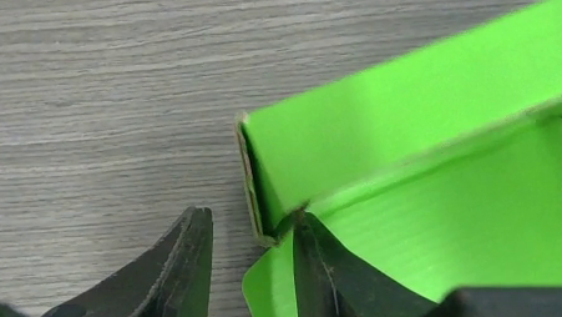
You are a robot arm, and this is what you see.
To grab the bright green card box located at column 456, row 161, do I steer left or right? Answer: right
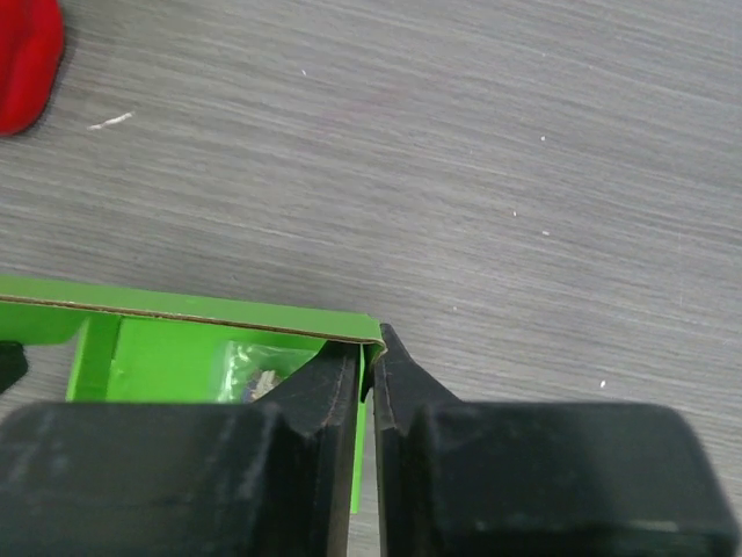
To grab the box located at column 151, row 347, do I steer left or right? Answer: left
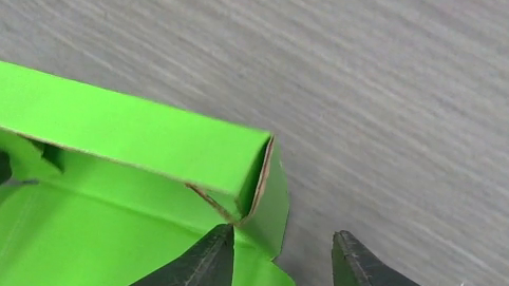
To grab the box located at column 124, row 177, do I steer left or right? Answer: left
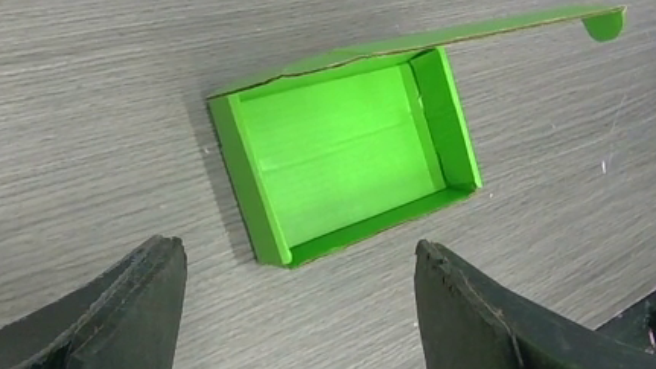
To grab the box located at column 346, row 142, do I steer left or right? Answer: right
